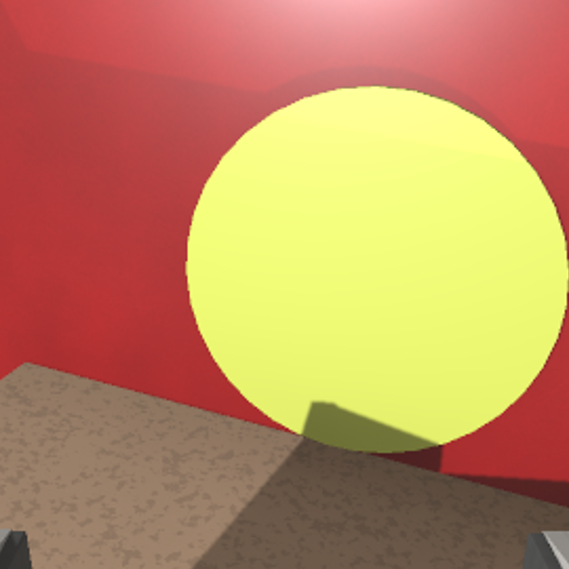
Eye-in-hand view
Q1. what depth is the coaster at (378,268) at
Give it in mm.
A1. About 185 mm.

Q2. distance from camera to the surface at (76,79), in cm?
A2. Depth: 19.4 cm.

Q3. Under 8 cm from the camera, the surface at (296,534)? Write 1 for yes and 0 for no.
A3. 0

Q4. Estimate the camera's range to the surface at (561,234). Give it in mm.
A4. I'd estimate 171 mm.

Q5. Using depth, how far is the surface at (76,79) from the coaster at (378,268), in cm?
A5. I get 9.3 cm.

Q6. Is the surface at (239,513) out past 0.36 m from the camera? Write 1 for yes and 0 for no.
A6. 0

